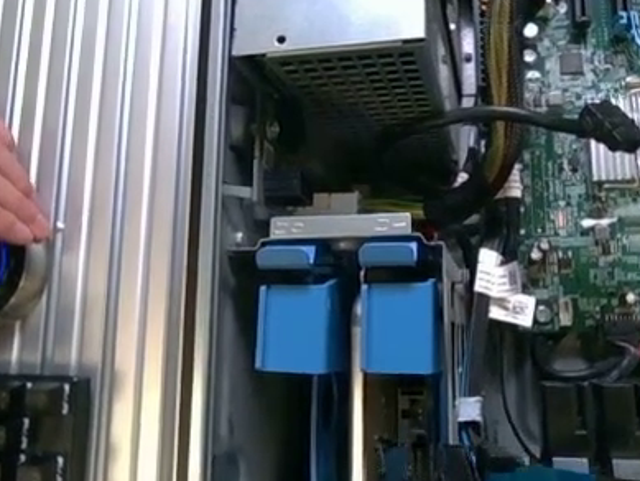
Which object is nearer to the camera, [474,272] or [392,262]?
[392,262]

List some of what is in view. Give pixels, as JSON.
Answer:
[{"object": "disk", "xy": [382, 437]}, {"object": "black cable", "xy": [505, 114]}]

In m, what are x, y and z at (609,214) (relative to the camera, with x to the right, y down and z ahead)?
(0.142, -0.012, 0.307)

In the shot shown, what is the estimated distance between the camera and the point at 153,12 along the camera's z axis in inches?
16.87

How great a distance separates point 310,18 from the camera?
203mm

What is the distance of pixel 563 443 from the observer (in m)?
0.230

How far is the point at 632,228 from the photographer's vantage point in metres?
0.304

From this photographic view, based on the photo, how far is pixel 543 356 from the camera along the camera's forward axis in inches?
12.09

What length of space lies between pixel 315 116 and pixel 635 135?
0.420 ft

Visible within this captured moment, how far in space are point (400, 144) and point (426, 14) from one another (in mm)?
83

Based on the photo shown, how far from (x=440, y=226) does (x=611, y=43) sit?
14.8 centimetres

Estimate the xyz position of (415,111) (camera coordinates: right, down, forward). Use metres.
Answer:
(0.037, -0.050, 0.249)

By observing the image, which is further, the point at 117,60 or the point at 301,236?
the point at 117,60

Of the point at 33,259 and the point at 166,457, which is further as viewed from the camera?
the point at 33,259

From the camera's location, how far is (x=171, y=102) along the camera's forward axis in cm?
41.3

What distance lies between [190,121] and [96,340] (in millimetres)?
144

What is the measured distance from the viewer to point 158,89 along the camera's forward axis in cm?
41.8

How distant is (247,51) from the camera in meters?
0.207
